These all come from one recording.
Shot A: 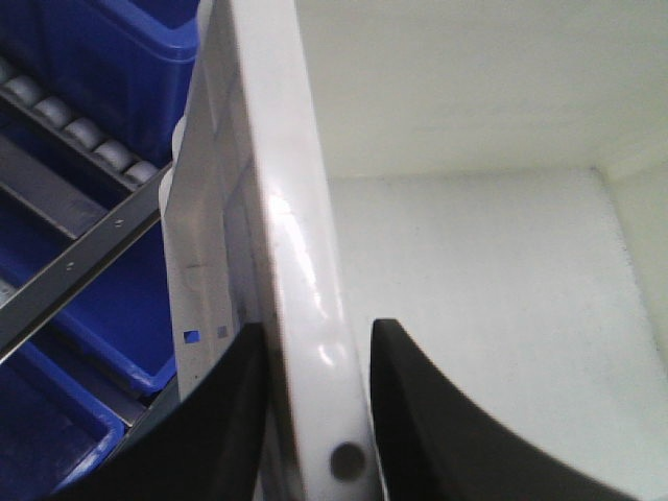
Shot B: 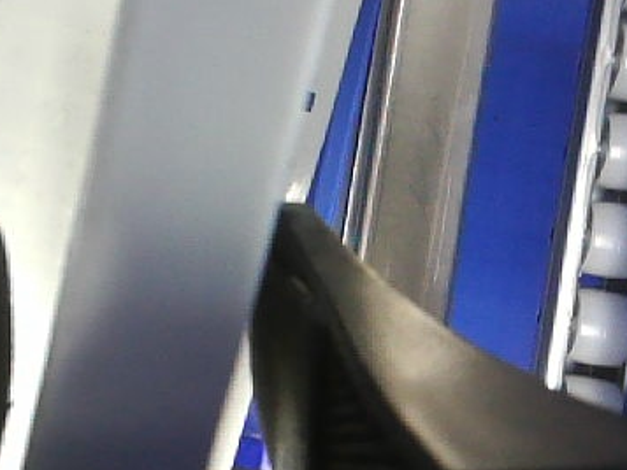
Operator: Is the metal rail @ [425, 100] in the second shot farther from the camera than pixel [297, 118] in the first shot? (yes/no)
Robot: yes
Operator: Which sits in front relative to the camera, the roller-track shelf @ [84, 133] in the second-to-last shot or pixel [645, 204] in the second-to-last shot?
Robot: pixel [645, 204] in the second-to-last shot
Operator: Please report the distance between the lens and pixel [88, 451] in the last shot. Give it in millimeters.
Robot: ~85 mm
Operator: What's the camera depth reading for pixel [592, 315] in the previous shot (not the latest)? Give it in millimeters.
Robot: ~399 mm
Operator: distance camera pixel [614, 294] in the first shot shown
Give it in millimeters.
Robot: ~415 mm
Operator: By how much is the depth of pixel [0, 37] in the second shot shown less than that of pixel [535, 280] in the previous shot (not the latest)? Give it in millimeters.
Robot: 105 mm
